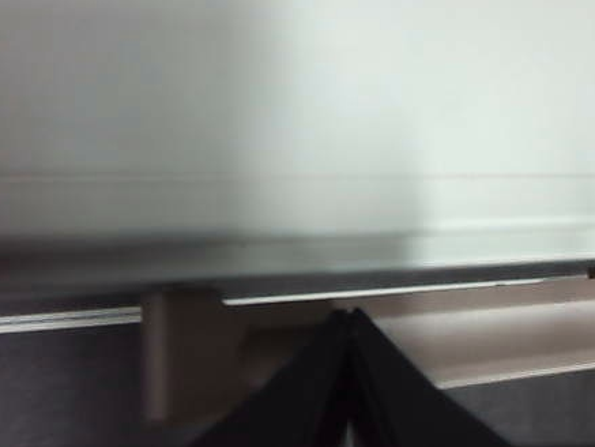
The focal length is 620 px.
What's the depth to point column 287, row 11? Answer in a sentence.
Answer:
I'd estimate 138 millimeters.
Depth estimate for point column 293, row 417, please. Tell me briefly.
Answer:
About 88 millimeters.
Of point column 572, row 442 and point column 136, row 216, which is a longer way from the camera? Tell me briefly.
Answer:
Probably point column 572, row 442.
